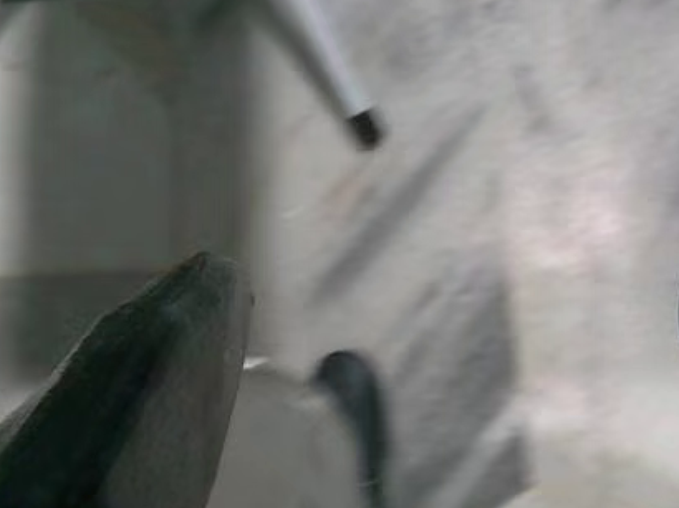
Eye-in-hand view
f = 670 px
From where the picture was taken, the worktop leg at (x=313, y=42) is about 68 cm away.
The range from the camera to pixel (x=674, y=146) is 61 cm.
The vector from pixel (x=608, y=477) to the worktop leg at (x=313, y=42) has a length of 51 cm.
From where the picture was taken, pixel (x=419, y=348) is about 63 cm away.
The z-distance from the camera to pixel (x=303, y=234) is 66 cm.
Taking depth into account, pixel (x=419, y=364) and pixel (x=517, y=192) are 19 cm apart.
